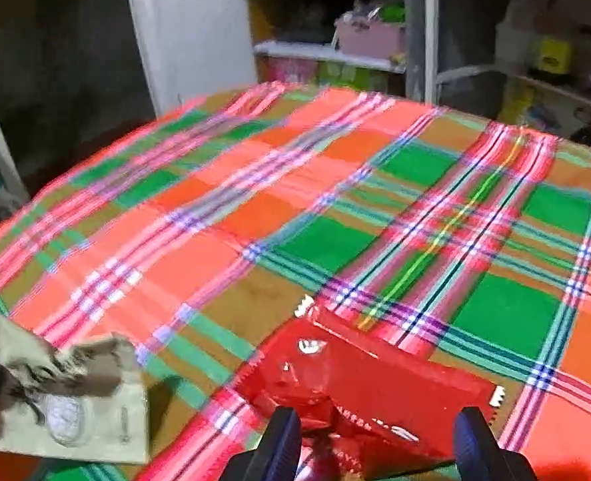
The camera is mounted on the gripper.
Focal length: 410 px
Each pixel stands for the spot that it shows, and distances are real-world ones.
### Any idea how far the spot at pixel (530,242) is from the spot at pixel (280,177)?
17.8 cm

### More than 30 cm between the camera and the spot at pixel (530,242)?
nope

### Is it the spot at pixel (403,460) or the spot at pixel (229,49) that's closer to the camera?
the spot at pixel (403,460)

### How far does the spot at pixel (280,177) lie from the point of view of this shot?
30.1 cm

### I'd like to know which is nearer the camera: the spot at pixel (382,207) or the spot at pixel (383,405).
the spot at pixel (383,405)

